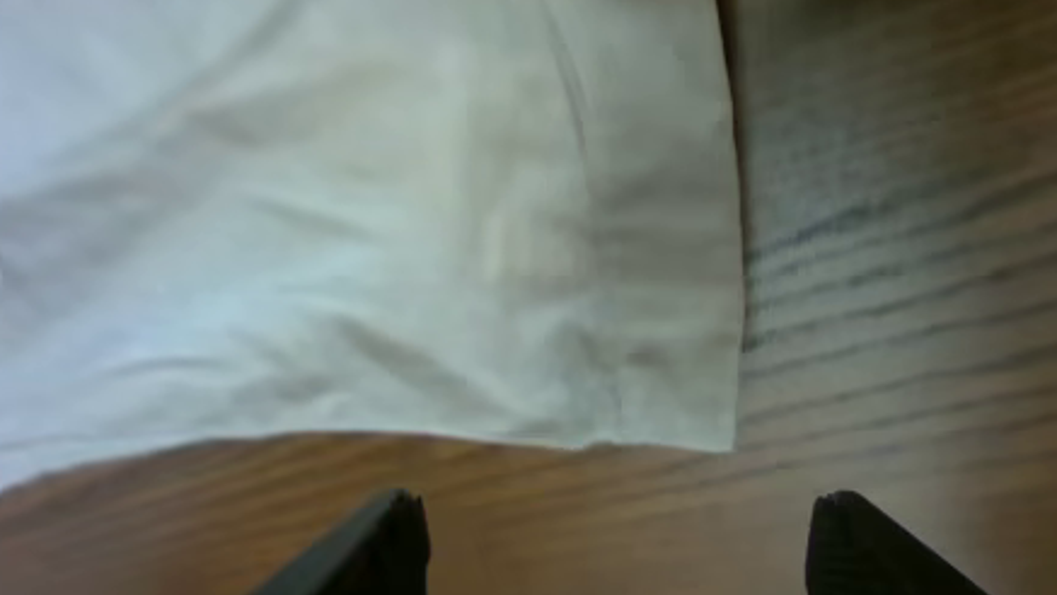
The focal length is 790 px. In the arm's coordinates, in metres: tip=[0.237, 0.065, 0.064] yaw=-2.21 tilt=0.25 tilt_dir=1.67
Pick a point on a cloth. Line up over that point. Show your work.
Cloth: at (291, 146)
Spot straight below the gripper: (687, 207)
Gap right in the picture ~ -0.086 m
Gap up in the picture ~ 0.005 m
Picture right, in the arm's axes = (cos(yaw), sin(yaw)) = (cos(-2.21), sin(-2.21)) = (-0.597, -0.803)
Picture up, in the arm's axes = (-sin(yaw), cos(yaw)) = (0.803, -0.597)
Move = gap right * picture right + gap up * picture up = -0.086 * (-0.597, -0.803) + 0.005 * (0.803, -0.597) = (0.055, 0.066) m
Goal = tip + move = (0.237, 0.065) + (0.055, 0.066) = (0.292, 0.131) m
Length of the move = sqrt(0.055**2 + 0.066**2) = 0.086 m
Lined up before the move (within 0.02 m)? 0.086 >= 0.02, so no
